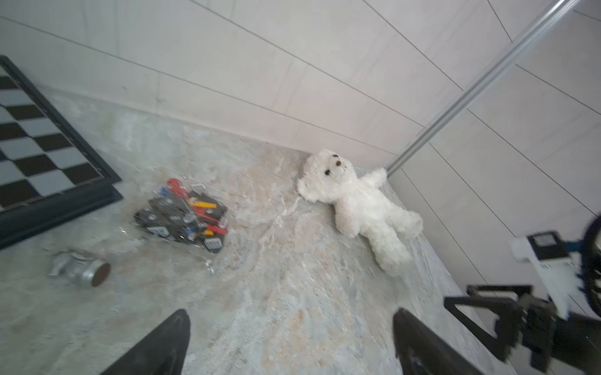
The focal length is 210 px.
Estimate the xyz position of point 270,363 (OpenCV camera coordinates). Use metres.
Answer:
(-0.024, 0.194, 0.265)

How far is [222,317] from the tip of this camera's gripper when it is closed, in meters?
0.215

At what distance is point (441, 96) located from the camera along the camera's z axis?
63.9 centimetres

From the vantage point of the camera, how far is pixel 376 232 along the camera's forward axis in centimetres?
46.6

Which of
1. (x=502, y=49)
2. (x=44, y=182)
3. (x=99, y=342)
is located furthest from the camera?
(x=502, y=49)

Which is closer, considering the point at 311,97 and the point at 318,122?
the point at 311,97

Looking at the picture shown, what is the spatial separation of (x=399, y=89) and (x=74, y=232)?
2.390 ft

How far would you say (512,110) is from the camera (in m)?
0.576

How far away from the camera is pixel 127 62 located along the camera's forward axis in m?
0.367

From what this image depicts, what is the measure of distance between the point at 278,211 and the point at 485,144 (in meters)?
0.654

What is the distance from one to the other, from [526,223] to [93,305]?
0.881 m

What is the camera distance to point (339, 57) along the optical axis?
0.471m

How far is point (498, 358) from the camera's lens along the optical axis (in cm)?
24.8

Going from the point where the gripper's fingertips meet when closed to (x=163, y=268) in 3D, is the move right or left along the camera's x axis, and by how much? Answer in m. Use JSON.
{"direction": "left", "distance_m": 0.161}

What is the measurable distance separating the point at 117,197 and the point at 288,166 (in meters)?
0.350

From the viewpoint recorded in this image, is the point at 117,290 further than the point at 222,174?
No

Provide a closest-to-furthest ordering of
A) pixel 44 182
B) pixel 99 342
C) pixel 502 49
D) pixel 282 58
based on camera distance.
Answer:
1. pixel 99 342
2. pixel 44 182
3. pixel 282 58
4. pixel 502 49

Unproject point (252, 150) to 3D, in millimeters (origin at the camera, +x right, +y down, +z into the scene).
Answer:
(-91, -109, 502)

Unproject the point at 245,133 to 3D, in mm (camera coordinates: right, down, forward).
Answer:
(-116, -158, 542)

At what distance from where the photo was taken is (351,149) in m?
0.711

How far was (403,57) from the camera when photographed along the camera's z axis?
51.2cm

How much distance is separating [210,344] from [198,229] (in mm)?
132

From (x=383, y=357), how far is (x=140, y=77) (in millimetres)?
631

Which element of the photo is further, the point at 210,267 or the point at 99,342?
the point at 210,267

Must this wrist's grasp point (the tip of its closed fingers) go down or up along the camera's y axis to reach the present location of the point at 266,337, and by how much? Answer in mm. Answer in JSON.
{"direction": "down", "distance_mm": 122}

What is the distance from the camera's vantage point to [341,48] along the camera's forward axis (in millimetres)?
459

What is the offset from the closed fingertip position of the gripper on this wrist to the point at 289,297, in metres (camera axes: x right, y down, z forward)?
(0.000, 0.094, 0.235)
